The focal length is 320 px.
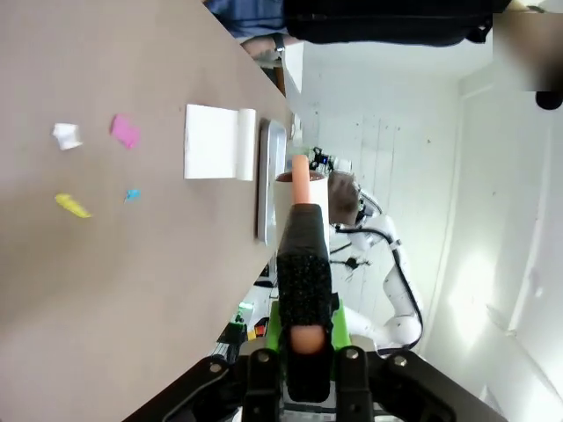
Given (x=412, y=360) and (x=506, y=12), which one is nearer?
(x=412, y=360)

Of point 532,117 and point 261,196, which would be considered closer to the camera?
point 261,196

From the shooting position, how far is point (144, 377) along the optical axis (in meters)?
0.34

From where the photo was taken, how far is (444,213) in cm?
371.8

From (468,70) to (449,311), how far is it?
296.3 cm

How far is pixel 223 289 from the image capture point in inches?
25.14

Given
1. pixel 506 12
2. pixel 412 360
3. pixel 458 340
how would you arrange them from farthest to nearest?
pixel 458 340
pixel 506 12
pixel 412 360

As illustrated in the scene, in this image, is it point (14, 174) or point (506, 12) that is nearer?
point (14, 174)

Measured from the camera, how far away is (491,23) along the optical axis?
21.51 inches

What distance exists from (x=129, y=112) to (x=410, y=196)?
12.844ft

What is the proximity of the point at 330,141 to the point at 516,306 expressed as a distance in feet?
9.13

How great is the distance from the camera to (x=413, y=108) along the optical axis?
3.58 m

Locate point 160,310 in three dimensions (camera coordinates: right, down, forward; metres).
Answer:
(-0.156, 0.122, 0.378)

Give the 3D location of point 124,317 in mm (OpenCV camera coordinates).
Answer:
(-168, 109, 300)

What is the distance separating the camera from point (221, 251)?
0.61m

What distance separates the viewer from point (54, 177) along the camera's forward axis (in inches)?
7.78

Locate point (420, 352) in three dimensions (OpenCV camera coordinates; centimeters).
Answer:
(197.1, 194.2, 396.7)

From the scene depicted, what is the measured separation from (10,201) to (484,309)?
11.367ft

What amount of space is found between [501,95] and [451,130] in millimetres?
1009

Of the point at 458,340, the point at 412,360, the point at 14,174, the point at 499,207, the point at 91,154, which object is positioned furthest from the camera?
the point at 458,340

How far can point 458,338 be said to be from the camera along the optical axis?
3055mm

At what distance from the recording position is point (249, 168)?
1.560ft

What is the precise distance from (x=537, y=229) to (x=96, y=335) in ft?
9.27
